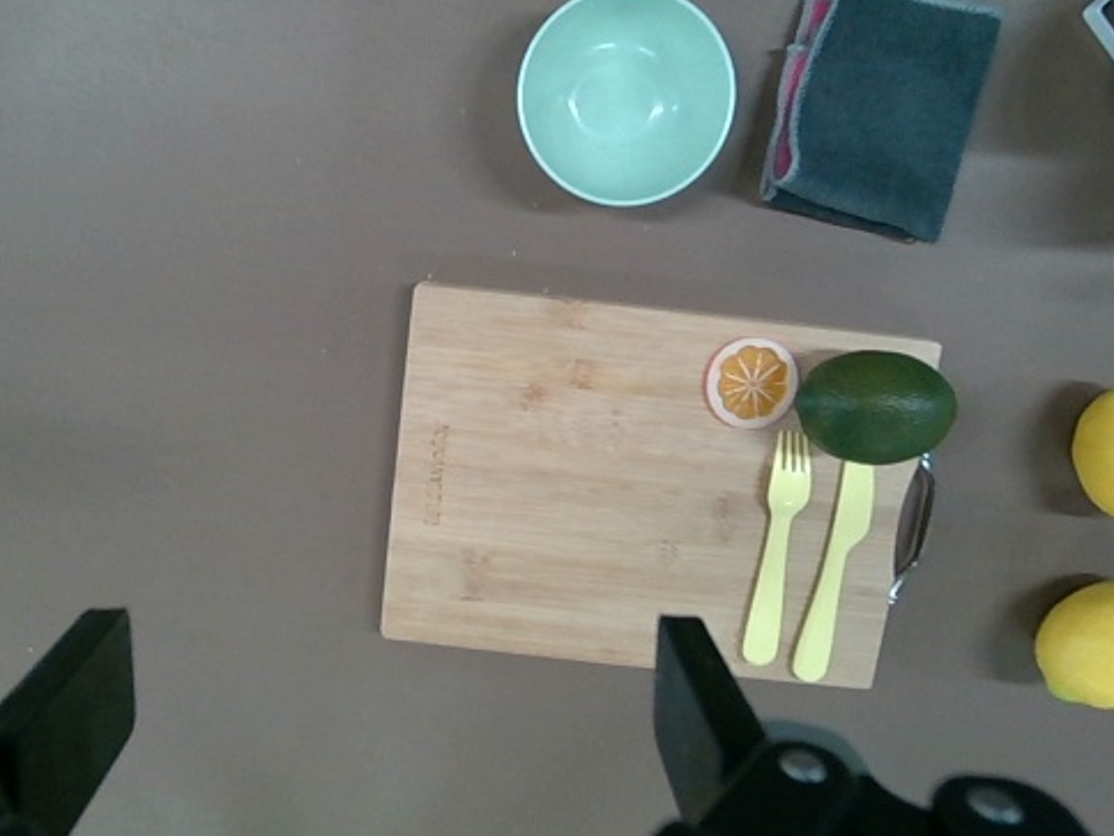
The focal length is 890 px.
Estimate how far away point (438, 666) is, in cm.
60.6
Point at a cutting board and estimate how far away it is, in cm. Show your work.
Position in the image: (576, 498)
Edge pixels: (638, 665), (678, 312)
Size in the image = √((678 − 638)² + (665 − 312)²) = 355 px
Actual size ≈ 23.7 cm
Depth = focal length × actual size ÷ size in the image = 890 × 23.7 ÷ 355 = 59.4 cm
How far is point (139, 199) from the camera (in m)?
0.561
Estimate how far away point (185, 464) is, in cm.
58.8
